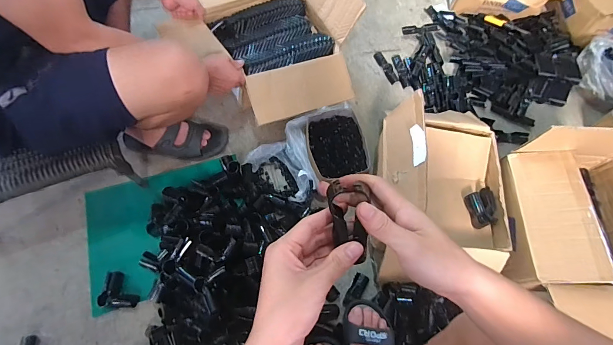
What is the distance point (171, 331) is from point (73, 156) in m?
0.42

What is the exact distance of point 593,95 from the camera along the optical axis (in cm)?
101.0

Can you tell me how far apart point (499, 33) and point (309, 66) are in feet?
2.12

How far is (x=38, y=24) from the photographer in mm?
518

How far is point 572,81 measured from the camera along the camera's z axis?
1.03 meters

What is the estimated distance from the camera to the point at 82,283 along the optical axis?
787mm

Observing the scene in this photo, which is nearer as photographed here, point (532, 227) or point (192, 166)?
point (532, 227)

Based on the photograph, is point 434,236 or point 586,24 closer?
point 434,236

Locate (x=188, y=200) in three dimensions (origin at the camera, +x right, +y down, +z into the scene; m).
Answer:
(-0.289, 0.070, 0.814)

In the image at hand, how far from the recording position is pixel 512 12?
1.12 m

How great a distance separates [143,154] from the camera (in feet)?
3.03

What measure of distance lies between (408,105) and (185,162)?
603 millimetres

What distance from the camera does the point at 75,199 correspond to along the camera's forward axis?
0.86m

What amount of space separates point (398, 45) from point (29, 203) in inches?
46.25

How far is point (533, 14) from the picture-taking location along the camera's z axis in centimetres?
113.3

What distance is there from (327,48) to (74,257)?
0.87 m

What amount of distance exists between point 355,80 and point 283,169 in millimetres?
390

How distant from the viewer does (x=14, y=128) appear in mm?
571

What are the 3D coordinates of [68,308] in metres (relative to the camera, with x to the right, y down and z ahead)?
(-0.545, 0.311, 0.762)

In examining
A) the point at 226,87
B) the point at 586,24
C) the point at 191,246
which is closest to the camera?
the point at 191,246

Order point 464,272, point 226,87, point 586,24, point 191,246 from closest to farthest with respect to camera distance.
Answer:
point 464,272, point 191,246, point 226,87, point 586,24

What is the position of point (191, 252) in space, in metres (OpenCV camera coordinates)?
(-0.247, 0.172, 0.716)

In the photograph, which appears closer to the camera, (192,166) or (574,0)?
(192,166)
